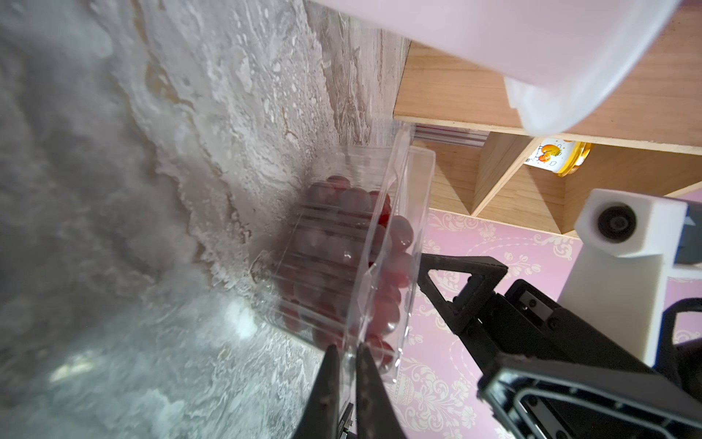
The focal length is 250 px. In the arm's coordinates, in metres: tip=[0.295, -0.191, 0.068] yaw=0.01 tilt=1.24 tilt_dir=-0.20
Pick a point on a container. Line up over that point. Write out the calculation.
Container: at (564, 49)
Where the gripper would land: (228, 308)
Gap right in the picture ≈ 0.040 m
Gap up in the picture ≈ 0.092 m
Picture right, in the arm's axes = (cos(yaw), sin(yaw)) = (cos(0.01), sin(0.01)) = (1.000, 0.010)
Picture up, in the arm's axes = (-sin(yaw), cos(yaw)) = (-0.010, 1.000)
Move = gap right × picture right + gap up × picture up = 0.040 × (1.000, 0.010) + 0.092 × (-0.010, 1.000) = (0.039, 0.092) m
Goal = tip + move = (0.295, -0.191) + (0.039, 0.092) = (0.334, -0.099) m
Length of the move = √(0.039² + 0.092²) = 0.100 m
Lined up before moving (within 0.02 m)? 0.100 ≥ 0.02, so no
